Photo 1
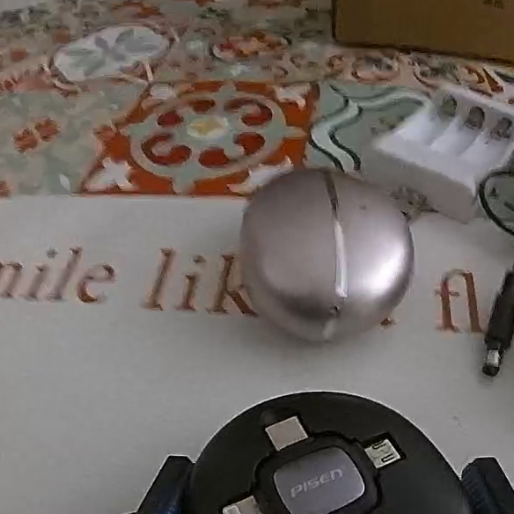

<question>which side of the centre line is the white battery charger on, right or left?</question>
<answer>right</answer>
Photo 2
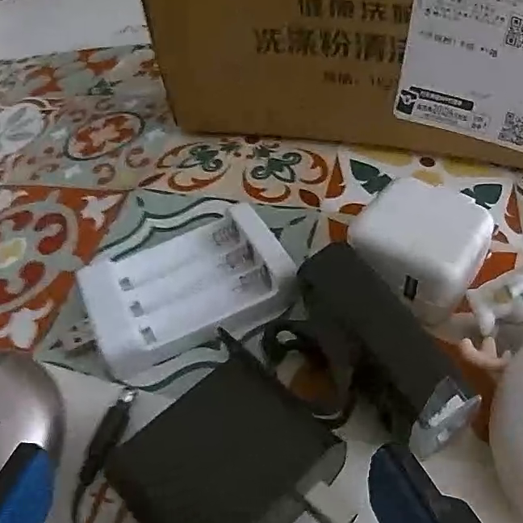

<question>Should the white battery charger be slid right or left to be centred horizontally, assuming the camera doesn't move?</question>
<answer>right</answer>
